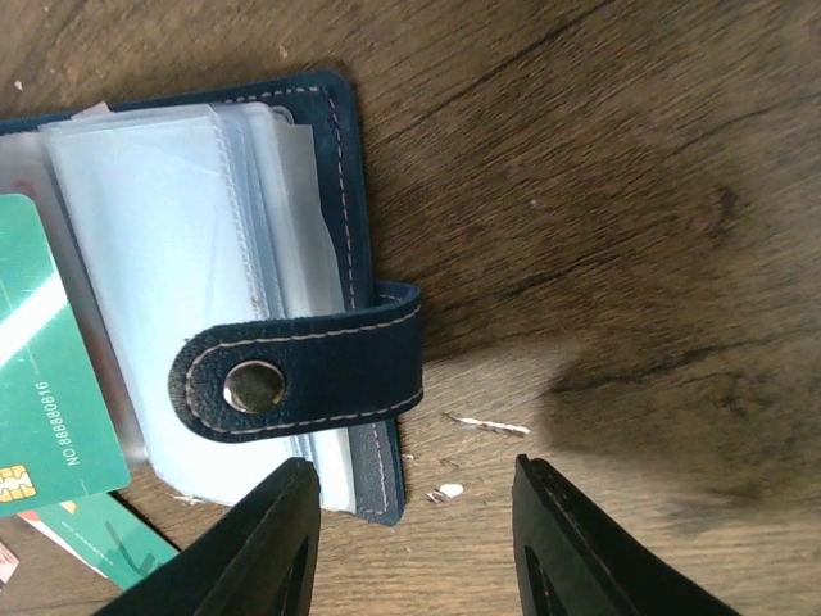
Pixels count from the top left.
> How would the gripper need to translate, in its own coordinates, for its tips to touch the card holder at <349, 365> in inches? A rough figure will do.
left 0 inches, up 1 inch, forward 0 inches
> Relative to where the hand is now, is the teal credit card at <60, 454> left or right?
left
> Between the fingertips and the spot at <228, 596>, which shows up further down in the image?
the spot at <228, 596>
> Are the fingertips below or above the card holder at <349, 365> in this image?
below
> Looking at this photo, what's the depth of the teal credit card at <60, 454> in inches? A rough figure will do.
5 inches
